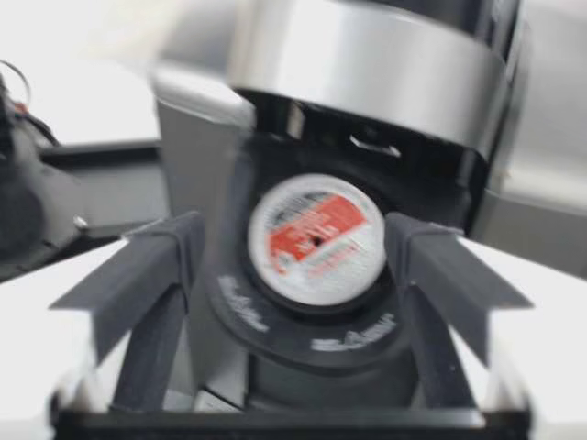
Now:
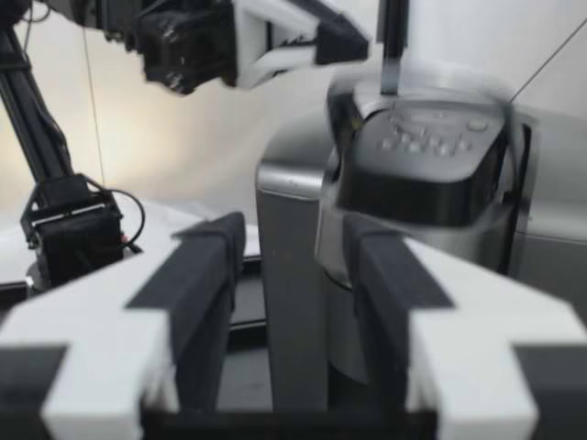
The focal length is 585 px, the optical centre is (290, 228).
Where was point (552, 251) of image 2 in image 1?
[528, 218]
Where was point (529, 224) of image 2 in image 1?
[506, 183]
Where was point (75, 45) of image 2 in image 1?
out of view
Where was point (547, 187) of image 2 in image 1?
[535, 131]
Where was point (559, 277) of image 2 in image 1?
[531, 247]
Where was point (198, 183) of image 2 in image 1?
[116, 38]
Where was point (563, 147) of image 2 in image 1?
[560, 69]
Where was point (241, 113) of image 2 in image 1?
out of view
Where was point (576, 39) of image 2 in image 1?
out of view
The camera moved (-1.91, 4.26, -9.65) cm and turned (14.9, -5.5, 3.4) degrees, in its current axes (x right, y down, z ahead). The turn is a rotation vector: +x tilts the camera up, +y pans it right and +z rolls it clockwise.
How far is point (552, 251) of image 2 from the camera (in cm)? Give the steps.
In image 1: (528, 218)
Lens distortion: small
With the camera's turn undone = (528, 218) rotated by (-14.9, 5.5, -3.4) degrees = (608, 359)
Disparity in y = 359 - 251 = 108 px
Pixels from centre = 359 - 228 = 131 px
Depth = (focal length * move down - pixels from centre * move ahead) / disparity = (585 * 4.26 - 131 * (-9.65)) / 108 = (2492.1 - (-1264.15)) / 108 = 3756.25 / 108 = 34.8 cm
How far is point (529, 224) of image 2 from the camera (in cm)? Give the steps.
In image 1: (506, 183)
Lens distortion: small
With the camera's turn undone = (506, 183) rotated by (-14.9, 5.5, -3.4) degrees = (577, 322)
Disparity in y = 322 - 224 = 98 px
Pixels from centre = 322 - 228 = 94 px
Depth = (focal length * move down - pixels from centre * move ahead) / disparity = (585 * 4.26 - 94 * (-9.65)) / 98 = (2492.1 - (-907.1)) / 98 = 3399.2 / 98 = 34.7 cm
